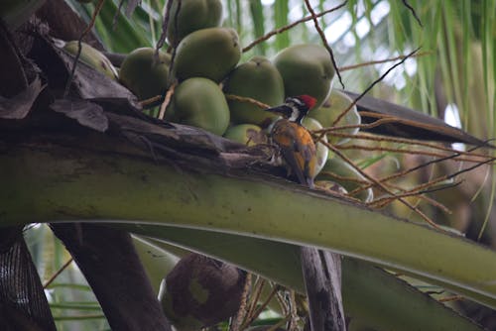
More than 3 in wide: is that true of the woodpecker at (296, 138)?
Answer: yes
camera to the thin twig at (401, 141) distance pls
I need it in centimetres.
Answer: roughly 304.3 cm
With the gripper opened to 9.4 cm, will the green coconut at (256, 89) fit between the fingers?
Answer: no
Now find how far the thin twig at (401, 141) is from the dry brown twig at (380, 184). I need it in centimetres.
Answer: roughly 13.5 cm
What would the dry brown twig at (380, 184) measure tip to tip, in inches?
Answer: roughly 15.8 in
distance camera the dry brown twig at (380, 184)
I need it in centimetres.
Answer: roughly 301.9 cm
